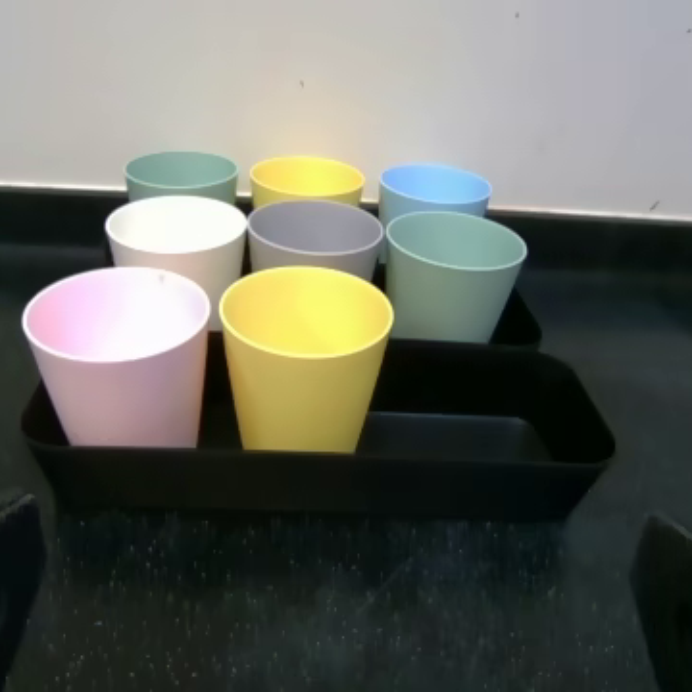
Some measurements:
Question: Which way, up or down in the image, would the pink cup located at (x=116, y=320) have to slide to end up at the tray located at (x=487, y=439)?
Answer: Down

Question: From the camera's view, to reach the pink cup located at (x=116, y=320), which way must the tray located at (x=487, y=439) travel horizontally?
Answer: Left

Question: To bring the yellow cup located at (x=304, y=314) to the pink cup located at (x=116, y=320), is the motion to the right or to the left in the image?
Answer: Left

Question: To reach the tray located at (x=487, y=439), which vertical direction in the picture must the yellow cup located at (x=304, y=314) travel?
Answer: Down

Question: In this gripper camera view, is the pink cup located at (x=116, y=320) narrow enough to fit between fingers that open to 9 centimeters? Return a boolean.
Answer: True

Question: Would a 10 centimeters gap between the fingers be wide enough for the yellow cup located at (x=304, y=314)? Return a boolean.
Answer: True

